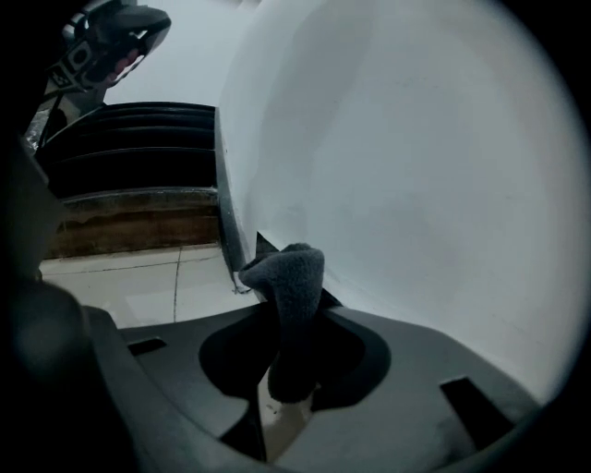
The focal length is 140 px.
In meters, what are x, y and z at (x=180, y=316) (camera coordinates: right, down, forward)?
(-0.185, 0.141, 0.162)

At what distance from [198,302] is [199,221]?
0.239 m

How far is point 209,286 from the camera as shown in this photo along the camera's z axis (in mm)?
234

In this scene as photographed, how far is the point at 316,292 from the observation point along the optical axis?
0.084 meters

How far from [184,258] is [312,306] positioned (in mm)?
358

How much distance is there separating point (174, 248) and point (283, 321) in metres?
0.407

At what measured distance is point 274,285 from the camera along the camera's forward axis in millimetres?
83

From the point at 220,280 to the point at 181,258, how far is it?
5.50 inches

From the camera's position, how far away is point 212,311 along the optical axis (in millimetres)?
188

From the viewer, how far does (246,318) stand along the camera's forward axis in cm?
6.6

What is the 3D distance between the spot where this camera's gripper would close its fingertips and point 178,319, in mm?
205

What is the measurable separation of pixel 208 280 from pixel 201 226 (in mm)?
182

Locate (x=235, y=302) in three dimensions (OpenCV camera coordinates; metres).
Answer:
(-0.105, 0.129, 0.214)

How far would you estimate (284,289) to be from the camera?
0.081 metres

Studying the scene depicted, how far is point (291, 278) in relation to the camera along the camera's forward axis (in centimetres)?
8.2

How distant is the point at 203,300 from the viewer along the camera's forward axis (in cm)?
20.3

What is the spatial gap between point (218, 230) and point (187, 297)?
0.219 metres

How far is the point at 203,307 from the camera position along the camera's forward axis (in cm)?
19.1

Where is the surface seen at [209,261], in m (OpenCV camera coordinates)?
(-0.210, 0.080, 0.301)
